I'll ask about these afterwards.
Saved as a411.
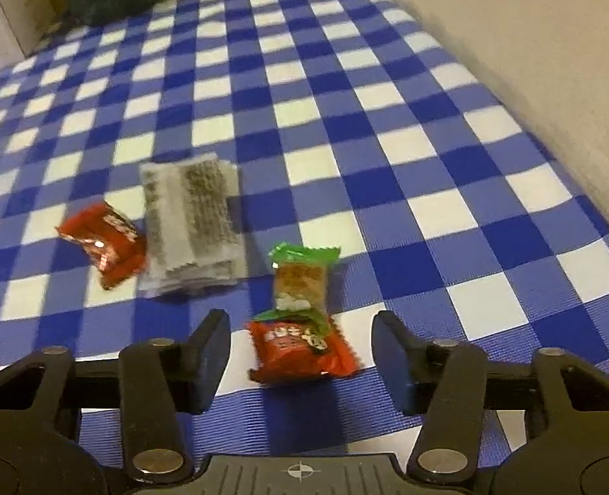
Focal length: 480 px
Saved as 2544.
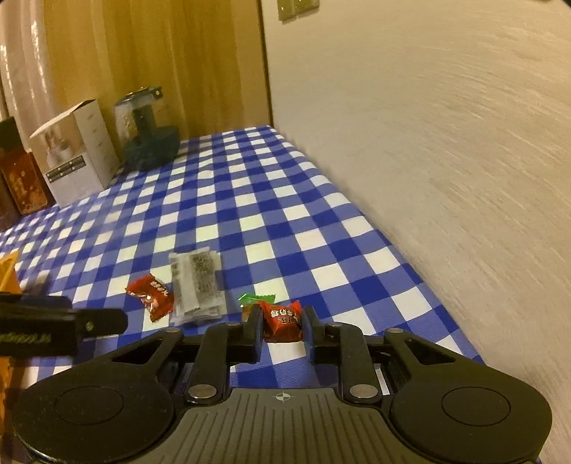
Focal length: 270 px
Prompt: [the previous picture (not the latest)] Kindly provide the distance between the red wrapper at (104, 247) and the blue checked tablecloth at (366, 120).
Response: roughly 7 in

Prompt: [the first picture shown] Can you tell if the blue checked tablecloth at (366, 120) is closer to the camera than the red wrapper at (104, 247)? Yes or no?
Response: no

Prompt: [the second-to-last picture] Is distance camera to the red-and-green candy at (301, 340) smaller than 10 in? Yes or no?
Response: yes

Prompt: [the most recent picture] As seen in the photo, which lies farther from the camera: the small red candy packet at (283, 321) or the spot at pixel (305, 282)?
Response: the spot at pixel (305, 282)

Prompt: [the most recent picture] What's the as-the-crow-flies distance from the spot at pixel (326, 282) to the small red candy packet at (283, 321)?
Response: roughly 5 in

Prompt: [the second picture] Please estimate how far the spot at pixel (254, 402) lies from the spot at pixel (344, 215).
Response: roughly 11 in

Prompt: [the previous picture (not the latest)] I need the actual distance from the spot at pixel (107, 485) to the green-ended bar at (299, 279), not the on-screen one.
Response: roughly 6 in

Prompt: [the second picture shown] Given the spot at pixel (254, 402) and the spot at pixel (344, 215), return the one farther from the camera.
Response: the spot at pixel (344, 215)

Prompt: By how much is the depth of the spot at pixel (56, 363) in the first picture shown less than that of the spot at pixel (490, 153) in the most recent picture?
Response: 2 in

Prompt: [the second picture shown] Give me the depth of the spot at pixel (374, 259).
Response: roughly 10 in

